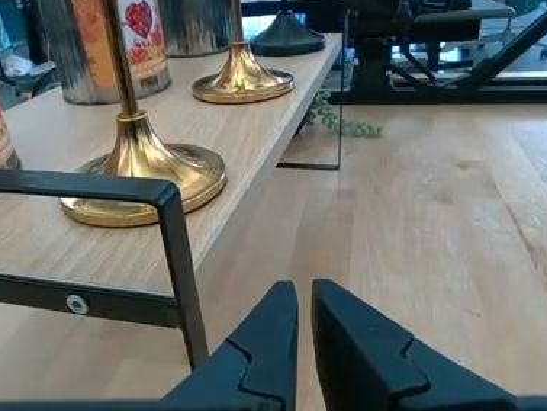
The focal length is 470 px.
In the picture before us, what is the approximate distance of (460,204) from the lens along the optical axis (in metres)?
0.458

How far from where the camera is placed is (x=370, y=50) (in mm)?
713

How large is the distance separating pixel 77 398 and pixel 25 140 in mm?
160

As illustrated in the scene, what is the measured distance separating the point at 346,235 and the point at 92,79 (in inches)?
9.65

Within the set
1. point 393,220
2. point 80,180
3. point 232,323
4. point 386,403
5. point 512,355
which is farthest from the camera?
point 393,220

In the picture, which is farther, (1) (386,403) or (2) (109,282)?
(2) (109,282)

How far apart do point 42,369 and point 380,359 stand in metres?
0.307

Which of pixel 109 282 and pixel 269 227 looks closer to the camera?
pixel 109 282

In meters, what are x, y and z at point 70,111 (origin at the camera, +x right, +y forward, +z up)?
(-0.132, 0.299, 0.061)

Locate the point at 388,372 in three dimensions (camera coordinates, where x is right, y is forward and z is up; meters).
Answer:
(0.015, 0.064, -0.023)

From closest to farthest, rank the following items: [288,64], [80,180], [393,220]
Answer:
[80,180] < [288,64] < [393,220]

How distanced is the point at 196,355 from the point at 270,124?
14.6 cm

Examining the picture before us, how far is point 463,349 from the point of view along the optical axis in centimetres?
30.2

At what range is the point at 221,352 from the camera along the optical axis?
69mm

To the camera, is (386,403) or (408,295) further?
(408,295)

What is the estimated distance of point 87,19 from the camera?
277mm

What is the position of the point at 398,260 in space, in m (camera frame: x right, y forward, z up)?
(0.101, 0.387, -0.045)

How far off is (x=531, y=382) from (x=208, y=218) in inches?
8.94

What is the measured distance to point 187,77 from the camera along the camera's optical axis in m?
0.352

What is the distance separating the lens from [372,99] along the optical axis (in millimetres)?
743

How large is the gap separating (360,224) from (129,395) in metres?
0.249

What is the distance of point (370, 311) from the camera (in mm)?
87

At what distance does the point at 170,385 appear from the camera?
0.289 metres
